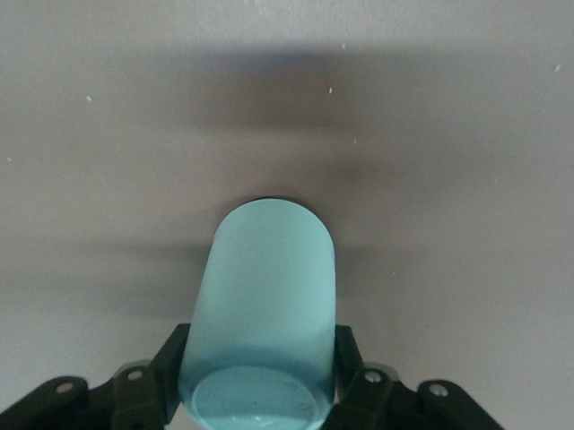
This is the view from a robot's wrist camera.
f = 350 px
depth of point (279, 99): 154 millimetres.
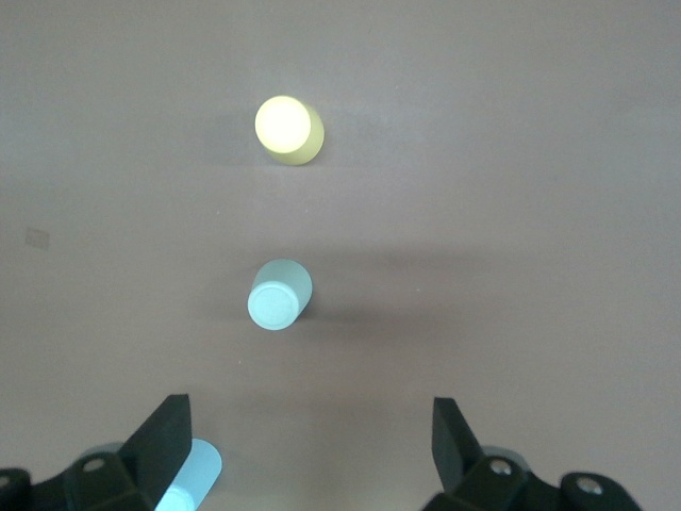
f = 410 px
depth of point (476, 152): 495 millimetres.
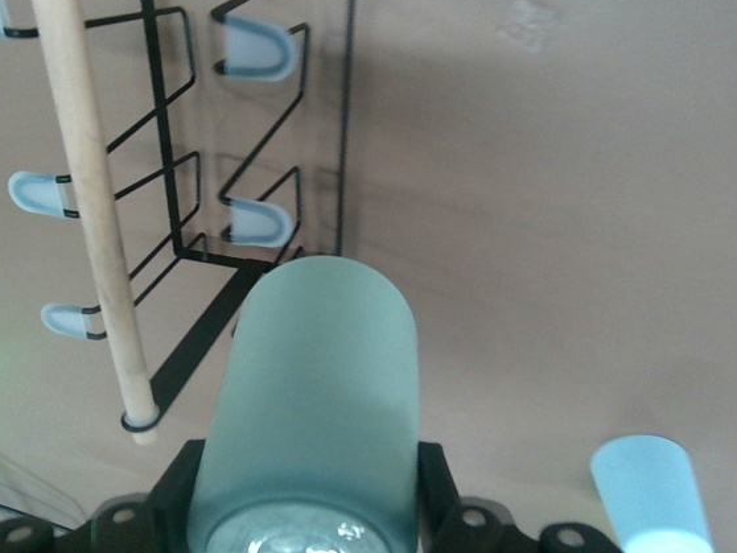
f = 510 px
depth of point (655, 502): 381 millimetres.
